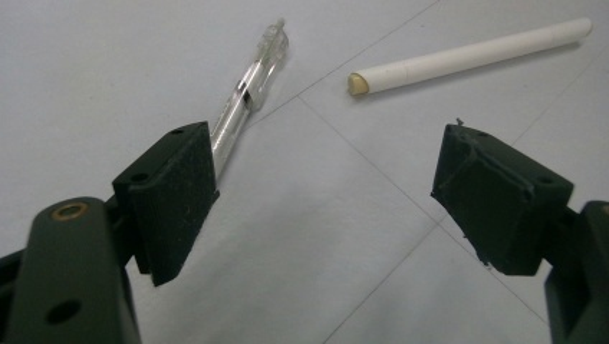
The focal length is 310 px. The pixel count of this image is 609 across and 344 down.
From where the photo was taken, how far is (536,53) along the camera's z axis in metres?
0.180

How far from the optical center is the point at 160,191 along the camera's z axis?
2.83 inches

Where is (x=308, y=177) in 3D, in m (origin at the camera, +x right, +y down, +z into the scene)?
(0.002, 0.002, 0.142)

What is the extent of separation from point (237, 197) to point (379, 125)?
0.077 meters

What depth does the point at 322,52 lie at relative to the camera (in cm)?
17.8

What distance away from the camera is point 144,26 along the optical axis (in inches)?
7.26

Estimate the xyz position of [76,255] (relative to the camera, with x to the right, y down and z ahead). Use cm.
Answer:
(-4.2, 1.5, 5.7)

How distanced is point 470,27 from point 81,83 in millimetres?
225

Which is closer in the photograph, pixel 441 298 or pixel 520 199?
pixel 520 199

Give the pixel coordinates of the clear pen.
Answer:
[243, 99]

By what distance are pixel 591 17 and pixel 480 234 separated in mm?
207

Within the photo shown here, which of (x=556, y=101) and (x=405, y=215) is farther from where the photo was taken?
(x=556, y=101)

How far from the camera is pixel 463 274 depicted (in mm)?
124

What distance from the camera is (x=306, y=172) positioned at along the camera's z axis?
0.469 ft

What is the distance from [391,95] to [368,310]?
0.349ft

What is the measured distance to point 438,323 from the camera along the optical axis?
0.379 feet

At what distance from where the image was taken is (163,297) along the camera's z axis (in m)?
0.118

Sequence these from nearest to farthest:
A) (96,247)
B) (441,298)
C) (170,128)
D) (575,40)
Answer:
1. (96,247)
2. (441,298)
3. (170,128)
4. (575,40)
